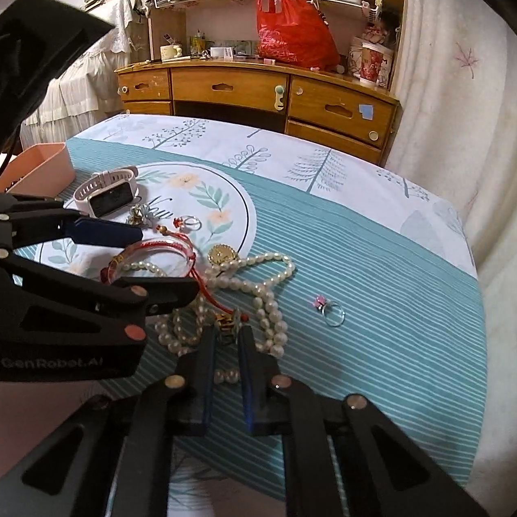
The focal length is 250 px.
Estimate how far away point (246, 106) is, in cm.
74.6
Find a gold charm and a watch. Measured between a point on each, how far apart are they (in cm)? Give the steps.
Gold charm: at (221, 253), depth: about 17.2 cm
Watch: at (108, 191), depth: about 19.6 cm
Offset across the image: about 11.7 cm
Depth offset = 19.6 - 17.2 = 2.4 cm
Distance = sqrt(offset across the image^2 + depth offset^2) = sqrt(11.7^2 + 2.4^2) = 11.9 cm
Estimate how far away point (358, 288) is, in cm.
15.8
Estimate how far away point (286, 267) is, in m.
0.17
